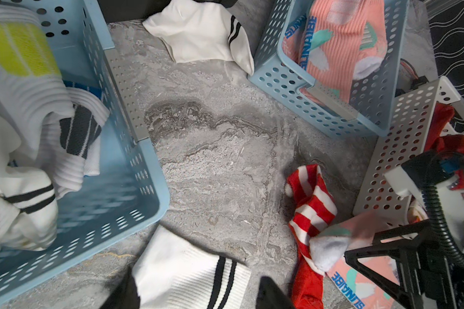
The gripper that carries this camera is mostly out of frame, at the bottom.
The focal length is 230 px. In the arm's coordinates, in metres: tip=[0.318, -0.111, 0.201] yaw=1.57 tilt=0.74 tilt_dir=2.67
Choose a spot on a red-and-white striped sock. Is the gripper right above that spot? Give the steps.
Red-and-white striped sock: at (306, 185)
Spot straight below the gripper: (135, 235)
Error right in the image ≈ 0.238 m
Error up in the image ≈ 0.057 m
Image right, in the arm's axes = (cos(yaw), sin(yaw)) = (cos(1.57), sin(1.57)) = (0.001, 1.000)
Image up, in the arm's axes = (-sin(yaw), cos(yaw)) = (-1.000, 0.001)
Move = error right * image right + error up * image up = 0.238 * (0.001, 1.000) + 0.057 * (-1.000, 0.001) = (-0.057, 0.238) m
Target = tip + move = (0.318, -0.111) + (-0.057, 0.238) = (0.261, 0.127) m
Length of the move = sqrt((-0.057)^2 + 0.238^2) = 0.245 m
Lined up (within 0.02 m)? 0.245 >= 0.02, so no
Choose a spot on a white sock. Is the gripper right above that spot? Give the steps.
White sock: at (190, 283)
Spot straight below the gripper: (135, 235)
Error right in the image ≈ 0.064 m
Error up in the image ≈ -0.054 m
Image right, in the arm's axes = (cos(yaw), sin(yaw)) = (cos(1.57), sin(1.57)) = (0.001, 1.000)
Image up, in the arm's axes = (-sin(yaw), cos(yaw)) = (-1.000, 0.001)
Move = error right * image right + error up * image up = 0.064 * (0.001, 1.000) + (-0.054) * (-1.000, 0.001) = (0.054, 0.064) m
Target = tip + move = (0.318, -0.111) + (0.054, 0.064) = (0.372, -0.047) m
Length of the move = sqrt(0.054^2 + 0.064^2) = 0.084 m
Lined up (within 0.02 m)? 0.084 >= 0.02, so no
